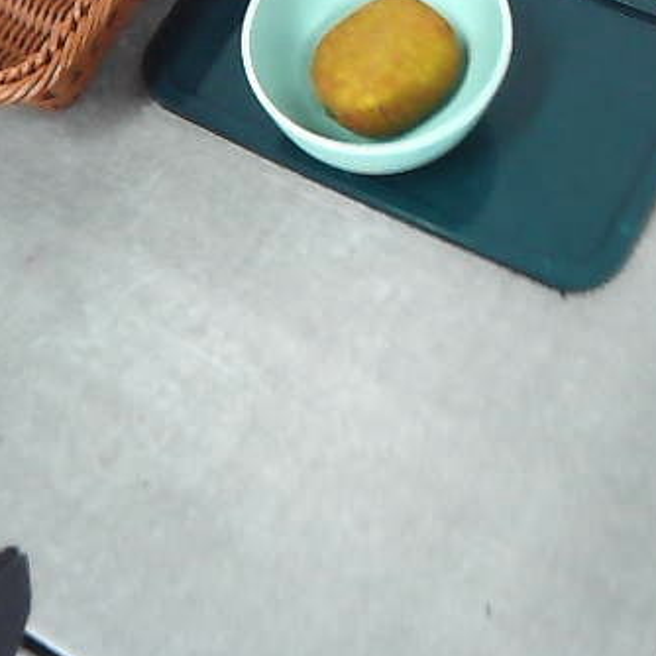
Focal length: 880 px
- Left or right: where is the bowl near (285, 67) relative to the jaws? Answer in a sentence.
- Measured against the claw, the bowl near (285, 67) lies left.
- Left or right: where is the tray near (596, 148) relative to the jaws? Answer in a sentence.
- Measured against the claw, the tray near (596, 148) lies right.
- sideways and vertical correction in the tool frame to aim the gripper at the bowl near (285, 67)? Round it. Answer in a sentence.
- In the tool frame, pointing the fingers straight at the bowl near (285, 67) calls for a shift of 0.03 meters to the left and 0.05 meters up.
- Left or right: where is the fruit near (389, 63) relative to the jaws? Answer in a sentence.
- Measured against the claw, the fruit near (389, 63) lies right.
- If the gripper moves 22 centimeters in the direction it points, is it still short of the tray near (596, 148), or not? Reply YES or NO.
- YES
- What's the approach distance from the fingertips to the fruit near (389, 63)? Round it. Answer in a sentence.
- The fruit near (389, 63) lies ahead of the gripper tips, along the gripper axis, by 0.32 meters.
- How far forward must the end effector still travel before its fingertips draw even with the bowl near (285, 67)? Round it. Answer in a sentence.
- Only counting the approach direction, the bowl near (285, 67) is forward of the fingertip plane by 0.34 meters.
